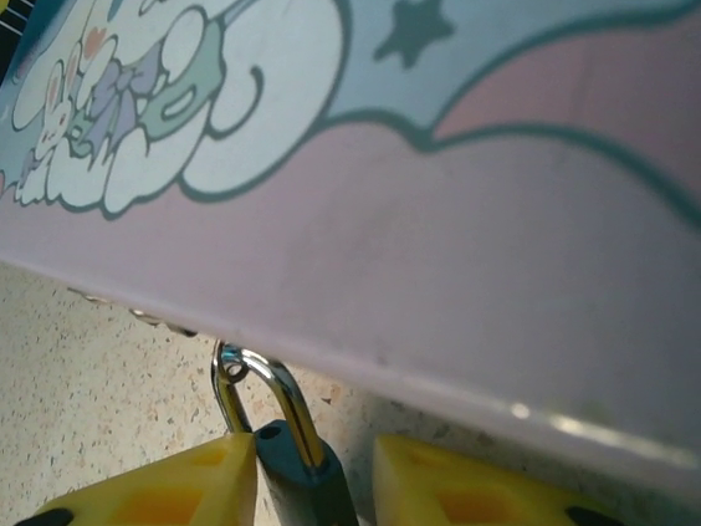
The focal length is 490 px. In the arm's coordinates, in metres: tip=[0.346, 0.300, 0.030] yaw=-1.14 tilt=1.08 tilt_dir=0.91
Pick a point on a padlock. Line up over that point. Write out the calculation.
Padlock: at (308, 501)
Spot straight below the gripper: (314, 455)
Gap right in the image ≈ 0.003 m
Gap up in the image ≈ -0.009 m
Image right, in the arm's axes = (cos(yaw), sin(yaw)) = (cos(-1.14), sin(-1.14)) = (0.418, -0.909)
Image up, in the arm's axes = (-sin(yaw), cos(yaw)) = (0.909, 0.418)
Move = gap right · image right + gap up · image up = 0.003 · (0.418, -0.909) + (-0.009) · (0.909, 0.418) = (-0.007, -0.006) m
Target = tip + move = (0.346, 0.300) + (-0.007, -0.006) = (0.339, 0.294) m
Distance to move = √((-0.007)² + (-0.006)²) = 0.009 m
Lined up before moving (within 0.02 m)? 0.009 < 0.02, so yes
